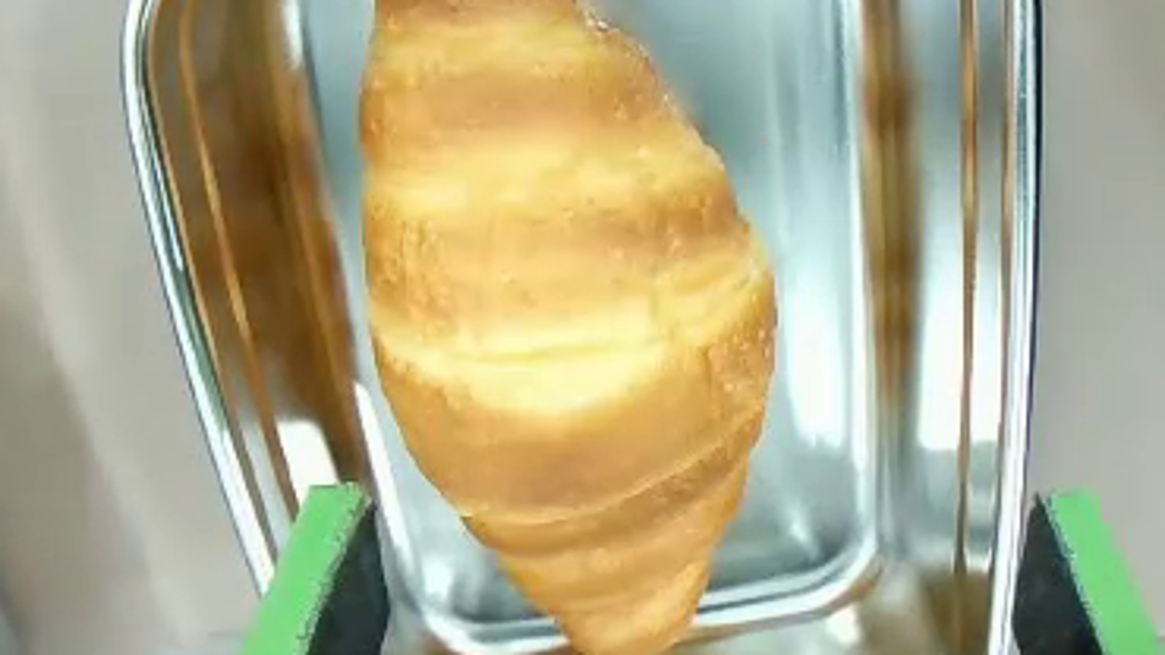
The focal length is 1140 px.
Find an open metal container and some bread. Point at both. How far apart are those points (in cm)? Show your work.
Open metal container: pixel (1015, 206), depth: about 16.6 cm
Bread: pixel (558, 281), depth: about 16.7 cm
Gap across the image: about 6.9 cm
Depth gap = 16.7 - 16.6 = 0.1 cm
Straight-line distance = sqrt(gap across the image^2 + depth gap^2) = sqrt(6.9^2 + 0.1^2) = 6.9 cm
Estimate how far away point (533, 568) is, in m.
0.194
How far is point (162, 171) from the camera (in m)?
0.144
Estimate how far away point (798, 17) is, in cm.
20.3
